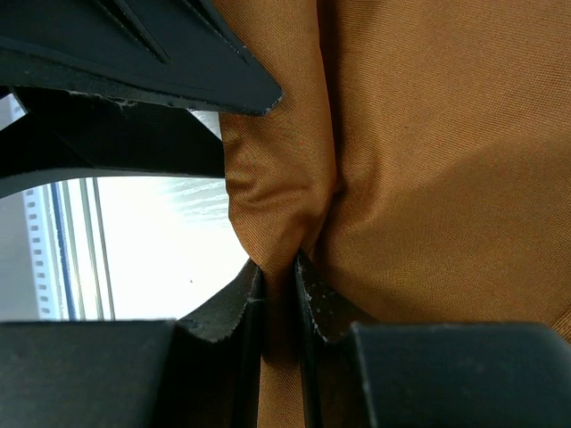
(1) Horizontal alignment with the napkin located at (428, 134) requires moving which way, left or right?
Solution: right
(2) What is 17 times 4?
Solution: 17 times 4 is 68.
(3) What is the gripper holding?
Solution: The gripper is pinching a piece of brown fabric.
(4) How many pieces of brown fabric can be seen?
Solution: There appears to be one piece of brown fabric.
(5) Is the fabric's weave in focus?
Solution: Yes, the fine weave of the fabric is clearly visible.
